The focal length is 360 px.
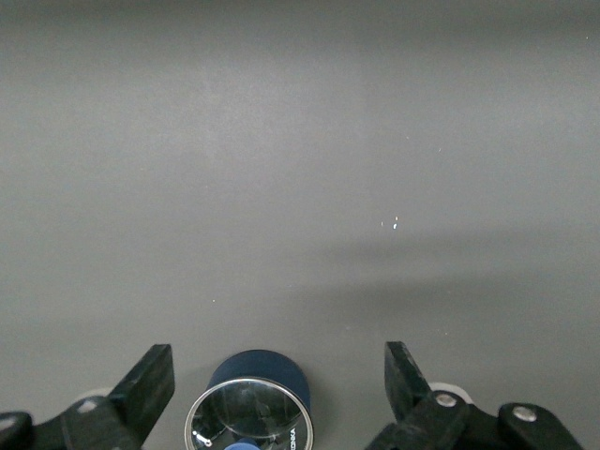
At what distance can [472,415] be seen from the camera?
0.103 m

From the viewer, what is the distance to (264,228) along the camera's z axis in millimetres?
523

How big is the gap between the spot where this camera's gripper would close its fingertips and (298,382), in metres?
0.401

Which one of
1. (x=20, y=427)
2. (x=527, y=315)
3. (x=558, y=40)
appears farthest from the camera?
(x=527, y=315)

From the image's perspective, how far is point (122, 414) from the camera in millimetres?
111

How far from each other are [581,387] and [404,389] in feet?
2.040

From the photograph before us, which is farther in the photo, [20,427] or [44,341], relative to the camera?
[44,341]

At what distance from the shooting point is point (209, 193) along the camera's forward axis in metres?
0.516

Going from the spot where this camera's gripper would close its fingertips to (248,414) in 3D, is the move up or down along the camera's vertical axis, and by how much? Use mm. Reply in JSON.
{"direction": "down", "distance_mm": 204}

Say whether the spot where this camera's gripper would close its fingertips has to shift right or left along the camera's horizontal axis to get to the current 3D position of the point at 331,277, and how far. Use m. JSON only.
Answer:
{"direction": "right", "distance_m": 0.052}

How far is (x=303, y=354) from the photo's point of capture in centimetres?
55.7

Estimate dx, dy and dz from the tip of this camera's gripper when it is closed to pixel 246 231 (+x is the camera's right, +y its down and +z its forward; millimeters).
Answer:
(-72, -59, 360)

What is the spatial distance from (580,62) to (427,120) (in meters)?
0.211

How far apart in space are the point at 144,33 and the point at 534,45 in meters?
0.516

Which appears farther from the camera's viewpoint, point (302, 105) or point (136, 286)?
point (136, 286)

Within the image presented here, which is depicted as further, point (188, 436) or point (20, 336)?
point (20, 336)

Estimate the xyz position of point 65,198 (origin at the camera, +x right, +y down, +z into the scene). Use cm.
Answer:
(-34.4, -4.4, 52.1)

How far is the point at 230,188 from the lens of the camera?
514 millimetres

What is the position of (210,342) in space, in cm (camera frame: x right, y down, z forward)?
(-14.2, 17.5, 55.7)

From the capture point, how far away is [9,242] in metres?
0.533

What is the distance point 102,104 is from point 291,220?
0.305 meters

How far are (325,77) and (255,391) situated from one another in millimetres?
444

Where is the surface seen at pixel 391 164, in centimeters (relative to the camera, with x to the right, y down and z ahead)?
(12.3, -8.9, 50.4)

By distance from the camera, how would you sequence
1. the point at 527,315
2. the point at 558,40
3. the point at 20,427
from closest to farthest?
the point at 20,427, the point at 558,40, the point at 527,315

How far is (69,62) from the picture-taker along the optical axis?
0.488 meters

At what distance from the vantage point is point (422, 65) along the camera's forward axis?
0.481 m

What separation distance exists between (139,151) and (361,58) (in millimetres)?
330
